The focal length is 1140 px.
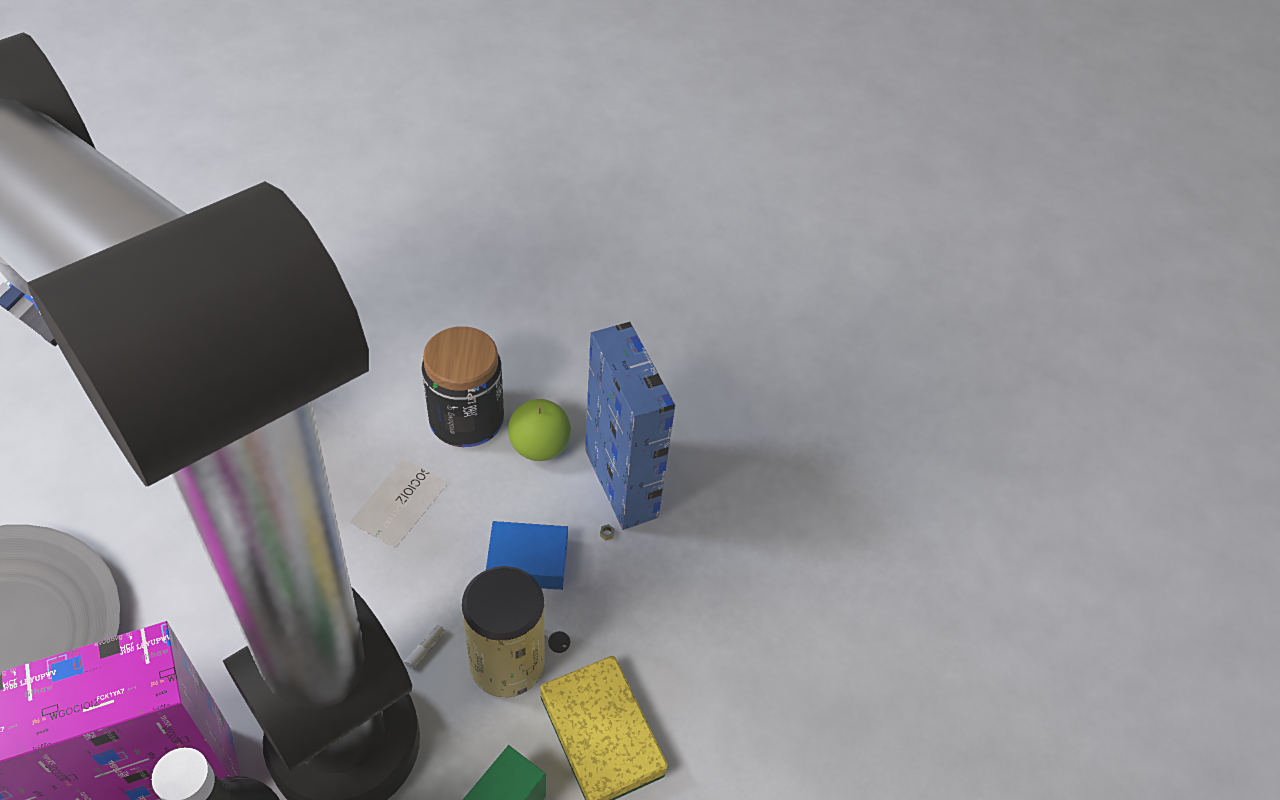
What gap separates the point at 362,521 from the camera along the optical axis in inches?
42.88

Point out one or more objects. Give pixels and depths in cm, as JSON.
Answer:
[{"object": "jar", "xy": [463, 386], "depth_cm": 106.8}, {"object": "box", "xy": [530, 550], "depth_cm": 105.3}]

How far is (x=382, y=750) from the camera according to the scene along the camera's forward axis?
0.924 m

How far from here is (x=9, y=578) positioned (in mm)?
1026

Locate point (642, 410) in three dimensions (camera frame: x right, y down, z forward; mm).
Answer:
(2, 9, 959)

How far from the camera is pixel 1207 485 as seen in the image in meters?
1.180

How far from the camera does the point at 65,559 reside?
1.029 m

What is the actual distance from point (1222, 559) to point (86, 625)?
3.504 ft

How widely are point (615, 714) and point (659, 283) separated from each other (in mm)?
524

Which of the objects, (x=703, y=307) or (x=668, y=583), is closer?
(x=668, y=583)

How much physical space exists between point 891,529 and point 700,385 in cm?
25.0

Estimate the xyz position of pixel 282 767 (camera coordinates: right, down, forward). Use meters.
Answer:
(-0.285, 0.293, 0.910)

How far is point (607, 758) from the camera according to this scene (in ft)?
3.089

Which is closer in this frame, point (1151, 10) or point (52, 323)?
point (52, 323)

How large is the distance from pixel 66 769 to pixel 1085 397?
1.022 metres

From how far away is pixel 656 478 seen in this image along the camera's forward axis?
1.050 m

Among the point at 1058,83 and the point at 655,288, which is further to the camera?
the point at 1058,83

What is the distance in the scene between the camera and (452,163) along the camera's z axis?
1400mm
